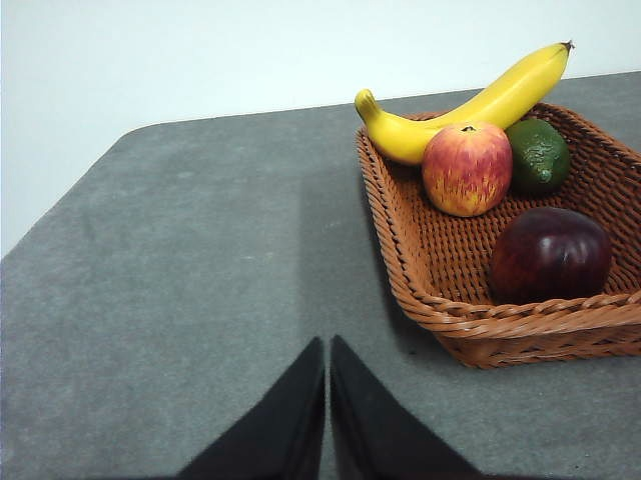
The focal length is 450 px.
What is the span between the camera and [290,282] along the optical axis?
340 mm

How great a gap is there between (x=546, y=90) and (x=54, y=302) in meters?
0.434

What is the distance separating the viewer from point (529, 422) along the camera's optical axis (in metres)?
0.227

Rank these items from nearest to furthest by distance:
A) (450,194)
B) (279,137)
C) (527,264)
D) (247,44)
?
1. (527,264)
2. (450,194)
3. (279,137)
4. (247,44)

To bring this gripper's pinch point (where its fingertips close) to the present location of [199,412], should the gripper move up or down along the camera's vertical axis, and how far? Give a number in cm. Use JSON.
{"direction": "down", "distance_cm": 6.4}

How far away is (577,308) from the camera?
205mm

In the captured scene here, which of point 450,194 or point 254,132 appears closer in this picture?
point 450,194

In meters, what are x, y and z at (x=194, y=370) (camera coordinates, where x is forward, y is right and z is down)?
(0.275, -0.080, 0.078)

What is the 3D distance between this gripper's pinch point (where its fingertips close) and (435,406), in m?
0.140

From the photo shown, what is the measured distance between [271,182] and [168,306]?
0.203 metres

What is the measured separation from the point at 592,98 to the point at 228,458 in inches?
27.36

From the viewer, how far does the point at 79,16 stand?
61.4 centimetres

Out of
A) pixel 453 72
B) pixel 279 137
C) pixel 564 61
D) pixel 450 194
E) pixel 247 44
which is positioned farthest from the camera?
pixel 453 72

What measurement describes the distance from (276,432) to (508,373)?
0.689 feet

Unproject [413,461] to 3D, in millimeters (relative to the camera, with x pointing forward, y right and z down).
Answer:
(69, 13, 34)

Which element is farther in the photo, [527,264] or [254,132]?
[254,132]

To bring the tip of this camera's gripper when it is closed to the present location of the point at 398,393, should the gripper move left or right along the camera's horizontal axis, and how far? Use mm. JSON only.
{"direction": "right", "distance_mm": 37}

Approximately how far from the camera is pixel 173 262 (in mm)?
375

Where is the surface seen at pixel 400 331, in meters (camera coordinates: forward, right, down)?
(0.286, 0.045, 0.057)

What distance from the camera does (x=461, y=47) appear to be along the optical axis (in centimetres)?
67.1

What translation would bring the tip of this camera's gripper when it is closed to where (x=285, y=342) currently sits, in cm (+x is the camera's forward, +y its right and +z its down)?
(16.5, -2.8, 3.5)

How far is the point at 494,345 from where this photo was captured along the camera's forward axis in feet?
0.741

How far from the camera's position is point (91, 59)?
25.36 inches

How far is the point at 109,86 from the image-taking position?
2.186 feet

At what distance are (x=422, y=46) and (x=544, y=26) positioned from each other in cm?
17.8

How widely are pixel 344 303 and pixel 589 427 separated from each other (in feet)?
0.509

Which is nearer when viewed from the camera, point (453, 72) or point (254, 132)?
point (254, 132)
